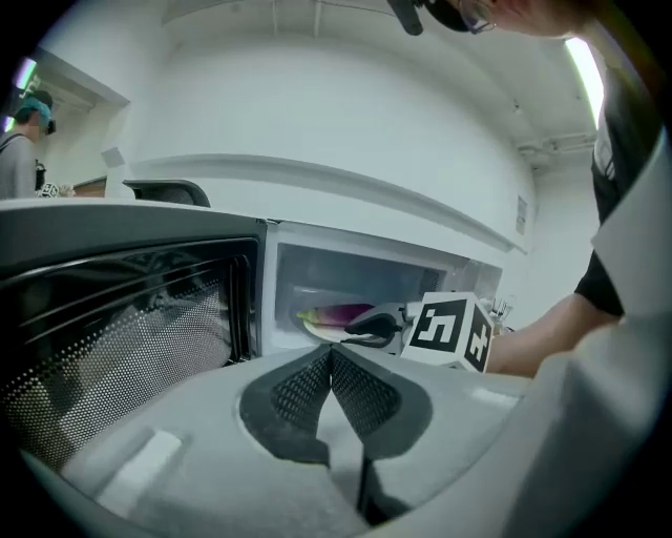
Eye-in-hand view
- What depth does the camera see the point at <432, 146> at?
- 1.128 m
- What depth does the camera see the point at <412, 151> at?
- 1.124 m
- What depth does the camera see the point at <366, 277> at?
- 0.523 m
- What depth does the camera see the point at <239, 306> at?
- 0.176 m
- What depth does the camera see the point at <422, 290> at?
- 0.306 m
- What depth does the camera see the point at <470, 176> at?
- 1.244 m
